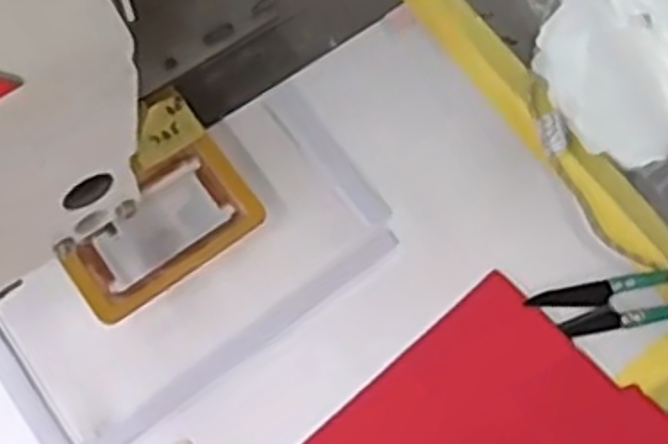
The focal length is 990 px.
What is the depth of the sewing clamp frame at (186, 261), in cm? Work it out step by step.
Opposite edges: (82, 298), (242, 175)
Actual size ≈ 8.5 cm
Apparent size = sqrt((242 - 82)^2 + (298 - 175)^2) = 202 px
Depth = focal length * actual size / apparent size = 990 * 8.5 / 202 = 41.7 cm
